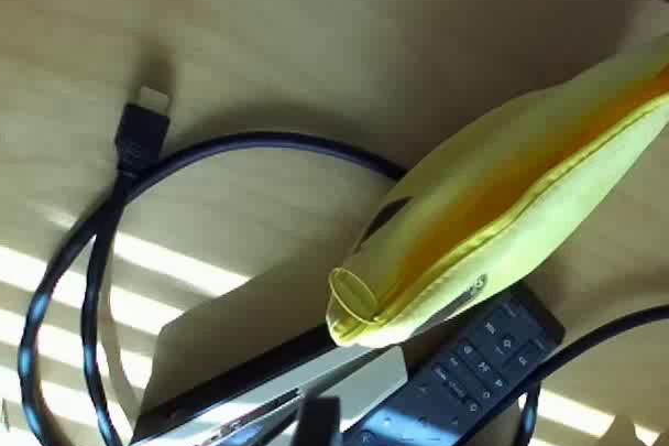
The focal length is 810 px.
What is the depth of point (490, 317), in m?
0.41
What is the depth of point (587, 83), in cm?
35.8
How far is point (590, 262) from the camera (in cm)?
42.9
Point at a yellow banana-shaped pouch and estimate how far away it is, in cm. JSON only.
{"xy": [505, 187], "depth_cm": 34.9}
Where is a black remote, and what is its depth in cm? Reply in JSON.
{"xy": [421, 424], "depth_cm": 41.4}
